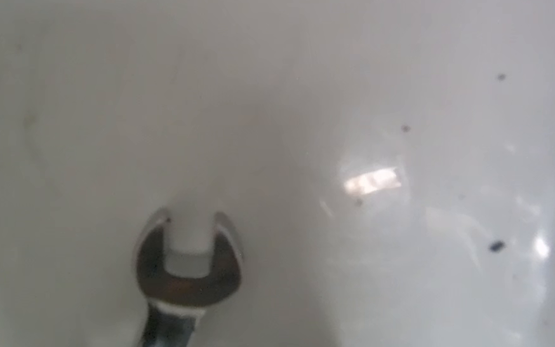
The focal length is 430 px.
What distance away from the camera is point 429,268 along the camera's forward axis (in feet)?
0.282

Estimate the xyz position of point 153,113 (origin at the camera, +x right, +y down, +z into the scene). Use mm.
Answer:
(-21, -9, 67)

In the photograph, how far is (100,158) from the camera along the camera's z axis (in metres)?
0.069

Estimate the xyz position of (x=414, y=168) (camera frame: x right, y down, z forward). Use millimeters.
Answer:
(22, -1, 76)

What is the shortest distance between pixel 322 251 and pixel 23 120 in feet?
0.186

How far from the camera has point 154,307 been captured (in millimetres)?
79

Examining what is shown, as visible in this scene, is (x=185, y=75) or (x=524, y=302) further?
(x=524, y=302)

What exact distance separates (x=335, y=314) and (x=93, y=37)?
0.065 meters

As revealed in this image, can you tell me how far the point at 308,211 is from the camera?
78 millimetres

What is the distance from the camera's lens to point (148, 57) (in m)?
0.063

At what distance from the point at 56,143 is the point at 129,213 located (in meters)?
0.017

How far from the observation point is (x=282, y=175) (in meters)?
0.075

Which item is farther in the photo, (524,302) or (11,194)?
(524,302)

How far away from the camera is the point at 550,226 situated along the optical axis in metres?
0.086

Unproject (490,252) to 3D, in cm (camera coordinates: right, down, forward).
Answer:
(3.8, 1.3, 8.5)

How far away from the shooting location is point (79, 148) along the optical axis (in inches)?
2.67

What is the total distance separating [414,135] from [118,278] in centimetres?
5.8

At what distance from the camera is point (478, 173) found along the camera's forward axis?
0.077 meters

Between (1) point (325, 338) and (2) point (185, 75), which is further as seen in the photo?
(1) point (325, 338)

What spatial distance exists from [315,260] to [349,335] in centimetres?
1.8
